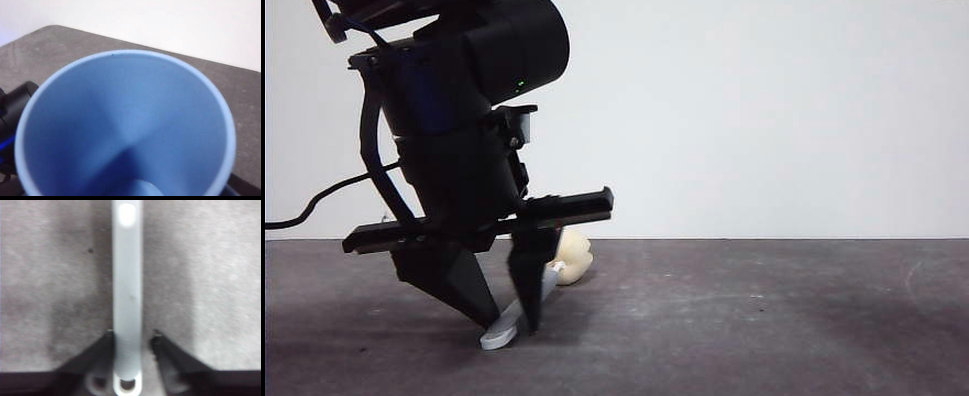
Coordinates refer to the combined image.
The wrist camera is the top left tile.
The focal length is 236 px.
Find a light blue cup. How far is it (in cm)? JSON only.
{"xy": [124, 143], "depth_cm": 14.2}
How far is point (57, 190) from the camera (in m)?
0.10
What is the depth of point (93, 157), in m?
0.13
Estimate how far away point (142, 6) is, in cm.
80.7
